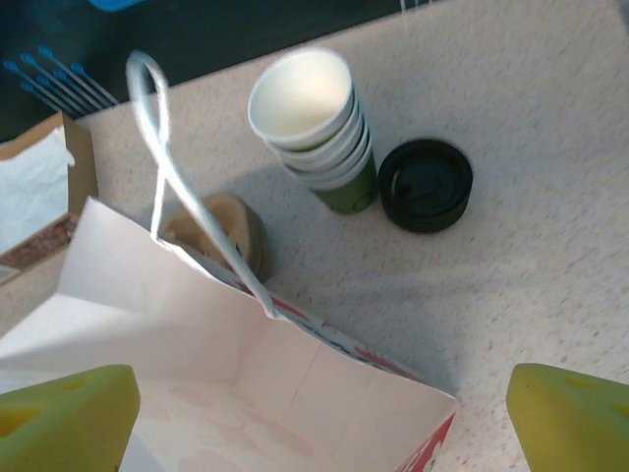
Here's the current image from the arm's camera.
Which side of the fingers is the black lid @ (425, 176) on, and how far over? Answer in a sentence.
Measured sideways from the fingers, the position of the black lid @ (425, 176) is 10.8 centimeters to the right.
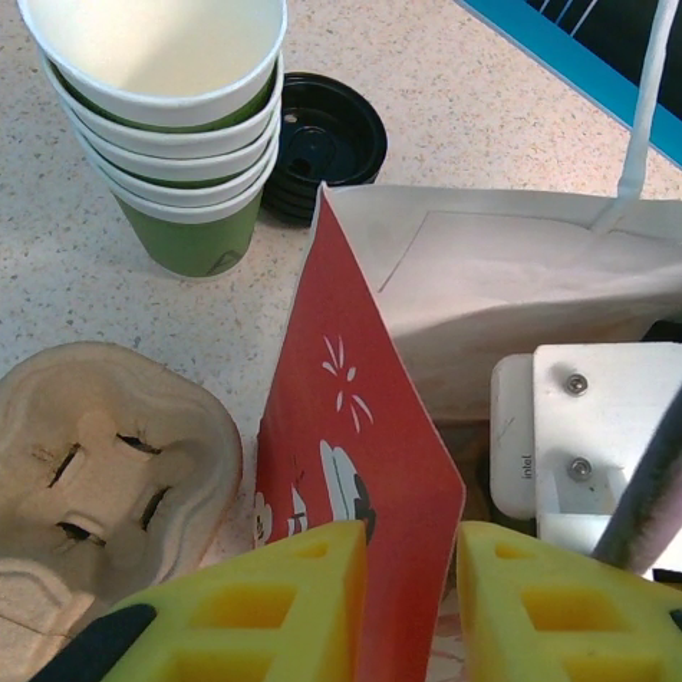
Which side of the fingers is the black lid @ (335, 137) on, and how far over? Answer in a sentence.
Measured sideways from the fingers, the position of the black lid @ (335, 137) is 5.2 centimeters to the left.
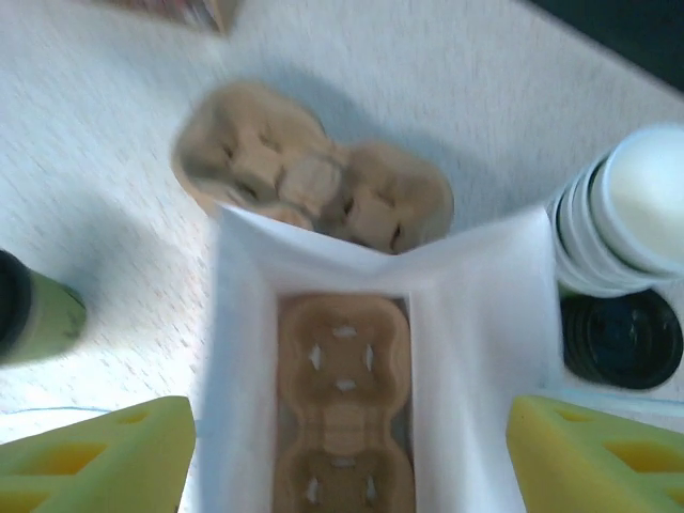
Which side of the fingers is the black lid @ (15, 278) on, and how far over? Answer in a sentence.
Measured sideways from the fingers, the position of the black lid @ (15, 278) is 21.6 centimeters to the left.
